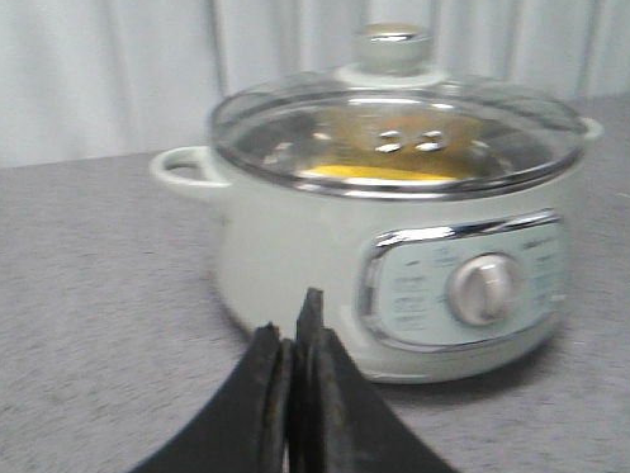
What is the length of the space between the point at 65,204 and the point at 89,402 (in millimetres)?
310

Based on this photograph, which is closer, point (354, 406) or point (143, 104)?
point (354, 406)

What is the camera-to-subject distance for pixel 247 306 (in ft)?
1.243

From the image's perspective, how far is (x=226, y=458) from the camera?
0.238 feet

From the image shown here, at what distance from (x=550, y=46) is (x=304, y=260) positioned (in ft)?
2.339

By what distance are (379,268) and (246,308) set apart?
10.4 cm

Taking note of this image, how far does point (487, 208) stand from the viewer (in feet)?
1.028

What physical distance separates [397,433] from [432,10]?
0.799 m

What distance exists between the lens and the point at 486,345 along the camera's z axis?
0.340 meters

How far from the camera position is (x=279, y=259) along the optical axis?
34.4 centimetres

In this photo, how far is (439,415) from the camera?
1.175 feet

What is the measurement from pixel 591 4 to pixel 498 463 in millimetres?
772

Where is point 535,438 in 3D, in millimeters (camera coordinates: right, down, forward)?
(119, 109, 342)

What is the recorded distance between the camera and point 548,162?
0.329 meters

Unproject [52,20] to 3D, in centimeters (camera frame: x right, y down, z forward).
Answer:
(-28.1, -23.1, 66.2)

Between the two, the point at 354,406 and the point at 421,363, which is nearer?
the point at 354,406

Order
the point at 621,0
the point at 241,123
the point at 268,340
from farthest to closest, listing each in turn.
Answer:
1. the point at 621,0
2. the point at 241,123
3. the point at 268,340

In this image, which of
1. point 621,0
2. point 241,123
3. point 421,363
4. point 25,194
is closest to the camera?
point 421,363

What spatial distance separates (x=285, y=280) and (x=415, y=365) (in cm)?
8.6

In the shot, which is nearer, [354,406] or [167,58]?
[354,406]

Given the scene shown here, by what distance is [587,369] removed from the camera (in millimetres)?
392

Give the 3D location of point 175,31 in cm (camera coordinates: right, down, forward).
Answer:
(-15.9, -23.5, 70.7)

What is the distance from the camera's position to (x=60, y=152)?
73.4 cm
